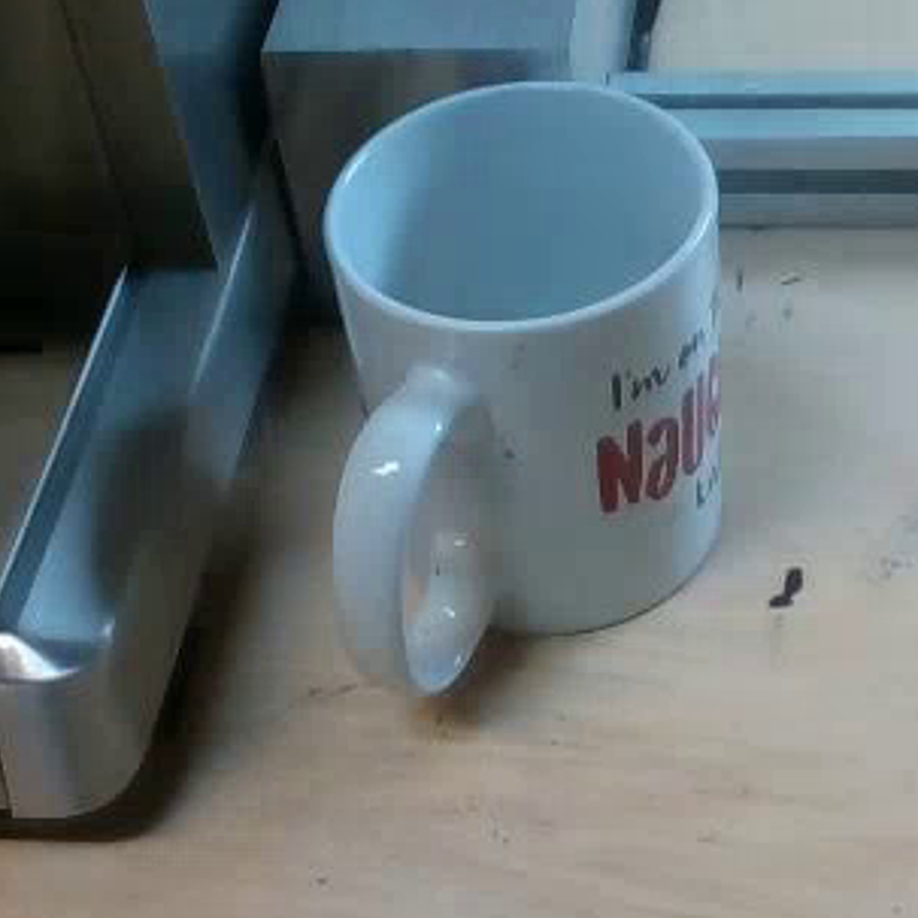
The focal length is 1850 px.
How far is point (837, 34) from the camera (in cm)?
57.4
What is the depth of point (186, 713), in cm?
42.9
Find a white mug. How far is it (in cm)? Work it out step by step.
Pixel: (522, 246)
Endpoints: (517, 85), (532, 631)
Apparent size = sqrt((532 - 517)**2 + (631 - 85)**2) = 546 px
Physical size ~ 12.1 cm
Depth = focal length * physical size / apparent size = 1850 * 12.1 / 546 = 41.0 cm
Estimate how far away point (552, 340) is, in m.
0.361
